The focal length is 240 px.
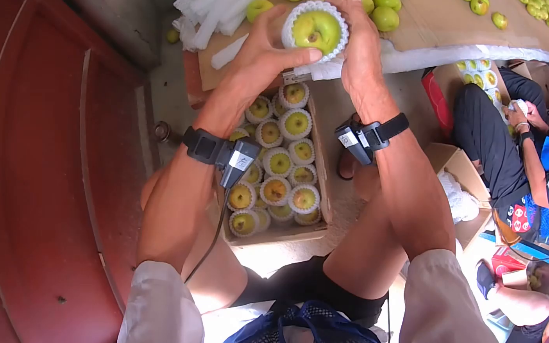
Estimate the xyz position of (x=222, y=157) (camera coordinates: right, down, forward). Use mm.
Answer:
(-66, -17, 298)

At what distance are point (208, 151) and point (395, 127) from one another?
0.229m

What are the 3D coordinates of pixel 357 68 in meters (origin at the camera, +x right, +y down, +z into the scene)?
(0.099, -0.127, 0.261)

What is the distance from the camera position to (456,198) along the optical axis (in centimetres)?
57.7

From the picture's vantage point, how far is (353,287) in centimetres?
41.0

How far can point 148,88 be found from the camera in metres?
0.859

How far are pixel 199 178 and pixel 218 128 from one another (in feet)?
0.220

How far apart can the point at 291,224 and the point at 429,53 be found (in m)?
0.604

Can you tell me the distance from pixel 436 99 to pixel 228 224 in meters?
0.908

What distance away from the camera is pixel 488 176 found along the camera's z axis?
0.514m

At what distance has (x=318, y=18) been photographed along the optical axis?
256 mm

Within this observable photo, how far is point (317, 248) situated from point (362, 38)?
2.358ft

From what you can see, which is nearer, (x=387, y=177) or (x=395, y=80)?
(x=387, y=177)

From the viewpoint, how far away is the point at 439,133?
0.747 metres

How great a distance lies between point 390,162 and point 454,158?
518 millimetres

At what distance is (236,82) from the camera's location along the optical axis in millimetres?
259

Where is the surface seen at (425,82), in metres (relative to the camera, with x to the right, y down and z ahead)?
(0.629, -0.378, 0.815)

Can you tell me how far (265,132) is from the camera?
25.31 inches

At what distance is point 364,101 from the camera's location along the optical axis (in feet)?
0.916
